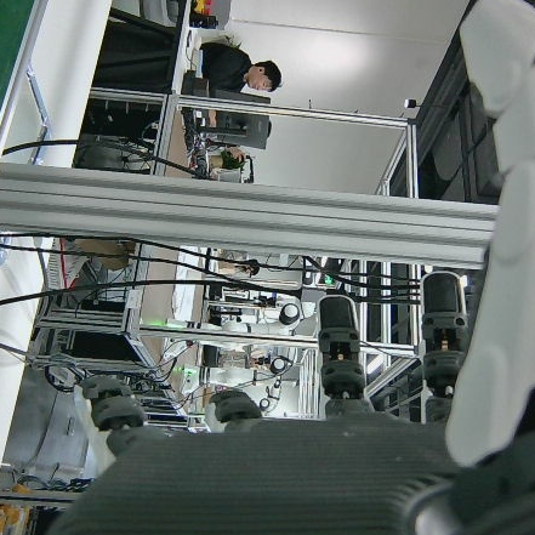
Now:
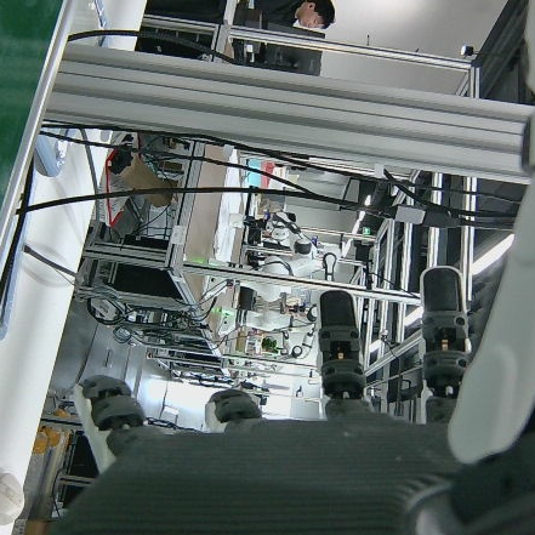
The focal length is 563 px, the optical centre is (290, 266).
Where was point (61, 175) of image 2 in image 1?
[6, 263]
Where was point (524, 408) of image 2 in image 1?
on the gripper
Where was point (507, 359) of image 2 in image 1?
on the gripper
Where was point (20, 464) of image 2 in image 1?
out of view
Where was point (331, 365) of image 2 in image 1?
on the gripper
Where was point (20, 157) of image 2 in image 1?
out of view
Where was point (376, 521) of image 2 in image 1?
on the gripper
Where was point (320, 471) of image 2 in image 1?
on the gripper
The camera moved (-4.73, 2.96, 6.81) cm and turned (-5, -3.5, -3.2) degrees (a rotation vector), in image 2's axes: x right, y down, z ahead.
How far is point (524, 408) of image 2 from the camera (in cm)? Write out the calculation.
In image 1: it moves with the camera, so can't triangulate
Depth by eye ≈ 8.2 cm
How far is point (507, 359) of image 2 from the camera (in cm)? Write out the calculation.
In image 1: it moves with the camera, so can't triangulate
Depth by eye ≈ 8.6 cm
